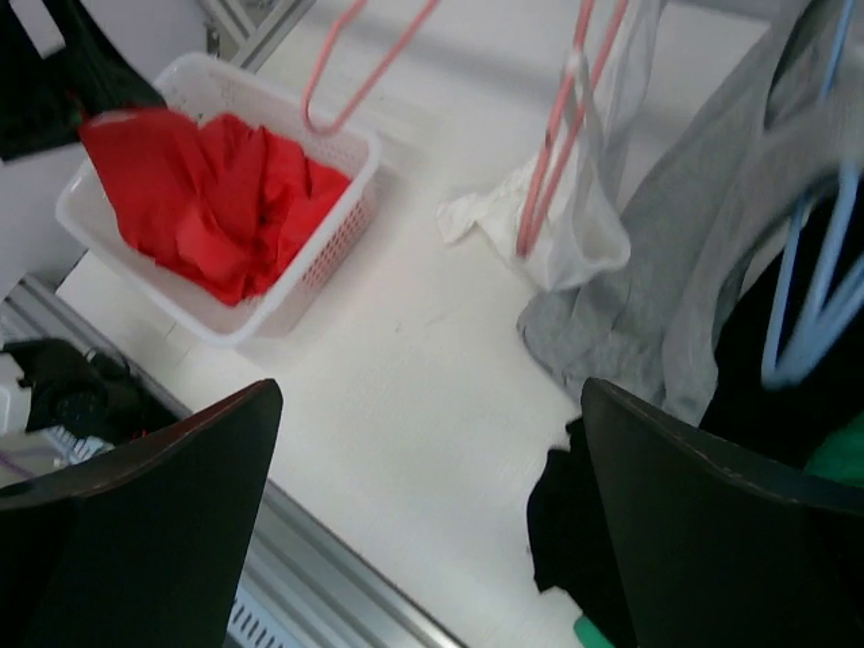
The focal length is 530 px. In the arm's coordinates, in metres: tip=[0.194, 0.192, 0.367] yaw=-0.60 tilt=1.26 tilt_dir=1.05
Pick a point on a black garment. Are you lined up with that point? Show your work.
Black garment: at (569, 533)
Spot straight below the gripper: (530, 489)
Offset right in the picture ≈ 0.030 m
Offset up in the picture ≈ -0.039 m
Picture right, in the arm's axes = (cos(yaw), sin(yaw)) = (cos(-0.60), sin(-0.60)) = (0.825, -0.565)
Picture up, in the arm's axes = (-sin(yaw), cos(yaw)) = (0.565, 0.825)
Move = offset right * picture right + offset up * picture up = 0.030 * (0.825, -0.565) + (-0.039) * (0.565, 0.825) = (0.003, -0.049) m
New position = tip + move = (0.194, 0.192) + (0.003, -0.049) = (0.197, 0.143) m
Length of the move = sqrt(0.003^2 + (-0.049)^2) = 0.049 m
Lined up (within 0.02 m)? 0.049 >= 0.02, so no
